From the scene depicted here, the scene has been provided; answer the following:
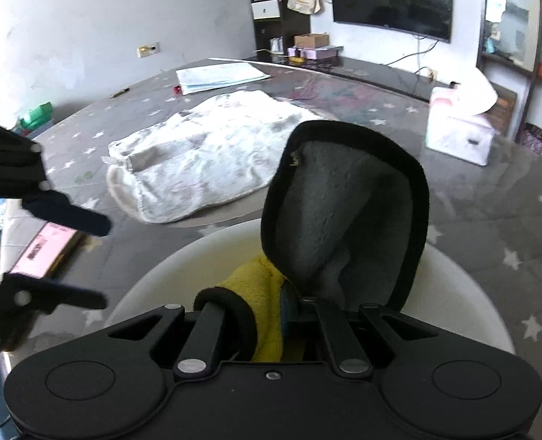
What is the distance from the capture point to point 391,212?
100 mm

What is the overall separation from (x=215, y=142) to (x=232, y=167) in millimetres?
69

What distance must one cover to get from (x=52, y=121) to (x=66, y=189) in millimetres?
1661

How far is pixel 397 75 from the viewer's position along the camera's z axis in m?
1.706

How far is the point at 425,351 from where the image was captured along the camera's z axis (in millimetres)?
54

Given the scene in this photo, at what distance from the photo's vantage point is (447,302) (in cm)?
12.8

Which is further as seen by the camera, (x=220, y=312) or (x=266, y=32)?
(x=266, y=32)

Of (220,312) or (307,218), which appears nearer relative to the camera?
(220,312)

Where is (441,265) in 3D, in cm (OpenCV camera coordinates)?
(9.8, 2.7, 13.6)

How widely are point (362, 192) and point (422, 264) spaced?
0.257ft

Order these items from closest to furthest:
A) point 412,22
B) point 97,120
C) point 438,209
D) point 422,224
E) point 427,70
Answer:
1. point 422,224
2. point 438,209
3. point 97,120
4. point 412,22
5. point 427,70

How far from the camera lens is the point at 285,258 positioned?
12.9cm

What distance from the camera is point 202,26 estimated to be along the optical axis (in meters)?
1.829

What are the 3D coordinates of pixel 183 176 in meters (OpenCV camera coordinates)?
(-0.098, -0.049, 0.298)

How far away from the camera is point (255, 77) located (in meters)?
0.541

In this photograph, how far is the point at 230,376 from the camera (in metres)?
0.052

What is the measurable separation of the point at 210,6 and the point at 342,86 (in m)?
2.113

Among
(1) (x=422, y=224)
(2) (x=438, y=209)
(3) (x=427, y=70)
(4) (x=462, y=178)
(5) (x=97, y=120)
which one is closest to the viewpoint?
(1) (x=422, y=224)

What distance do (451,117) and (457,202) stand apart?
10.9 cm

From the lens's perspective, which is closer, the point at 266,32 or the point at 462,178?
the point at 462,178

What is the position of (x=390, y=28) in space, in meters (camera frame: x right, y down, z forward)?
(0.928, -1.489, 1.616)

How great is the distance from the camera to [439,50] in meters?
1.475

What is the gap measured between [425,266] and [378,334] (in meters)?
0.096
